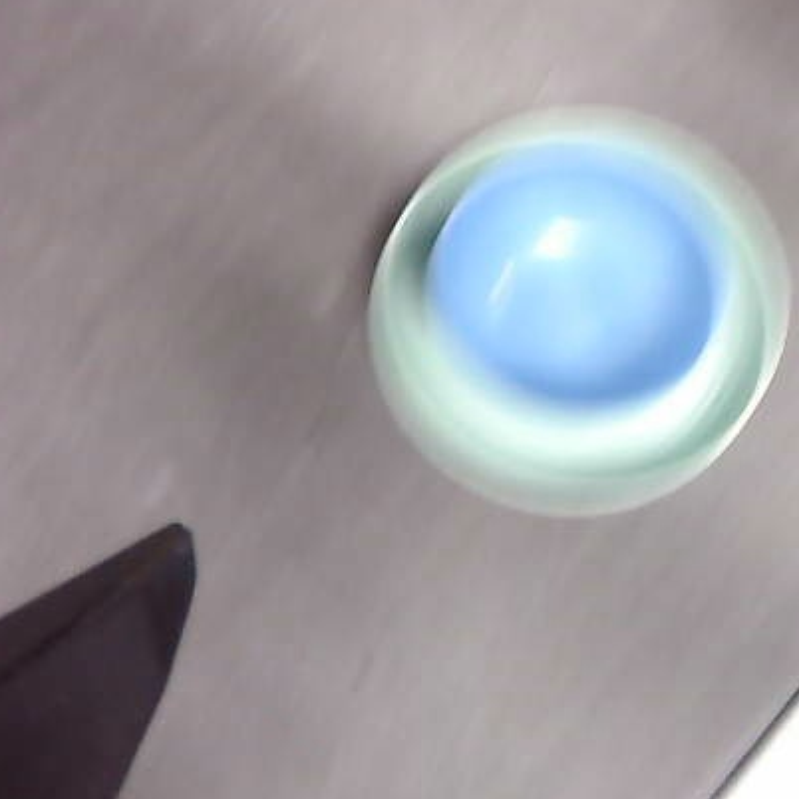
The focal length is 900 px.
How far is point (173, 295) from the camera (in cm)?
47.9
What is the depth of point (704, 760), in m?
0.419
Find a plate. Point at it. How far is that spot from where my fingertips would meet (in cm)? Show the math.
Where the fingertips would meet: at (539, 544), depth ~ 12.3 cm
Plate: at (458, 428), depth ~ 45.1 cm
Ahead = object depth - fingertip depth = 45.1 - 12.3 = 32.8 cm
Right of the fingertips ~ -3.8 cm
Down from the fingertips ~ 2.1 cm
Distance = sqrt(ahead**2 + right**2 + down**2) = sqrt(32.8**2 + (-3.8)**2 + 2.1**2) = 33.1 cm
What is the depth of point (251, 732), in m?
0.422
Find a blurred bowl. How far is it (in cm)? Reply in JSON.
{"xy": [571, 283], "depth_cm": 47.3}
